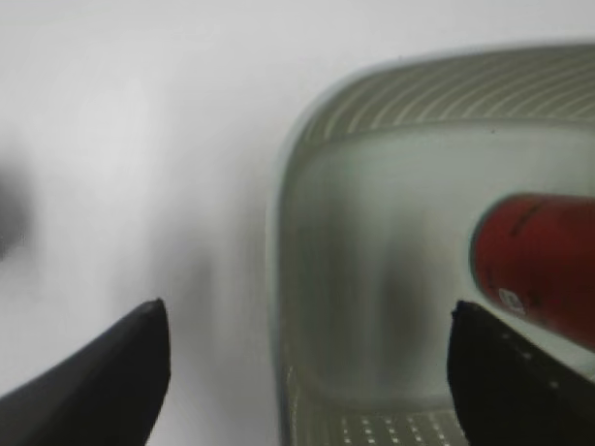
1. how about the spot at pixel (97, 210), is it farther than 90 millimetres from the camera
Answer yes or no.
yes
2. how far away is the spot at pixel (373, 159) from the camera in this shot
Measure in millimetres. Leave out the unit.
201
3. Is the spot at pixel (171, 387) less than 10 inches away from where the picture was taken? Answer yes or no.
yes
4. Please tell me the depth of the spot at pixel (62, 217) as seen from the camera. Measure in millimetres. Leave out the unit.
185
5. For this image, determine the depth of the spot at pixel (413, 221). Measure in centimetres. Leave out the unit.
20.6
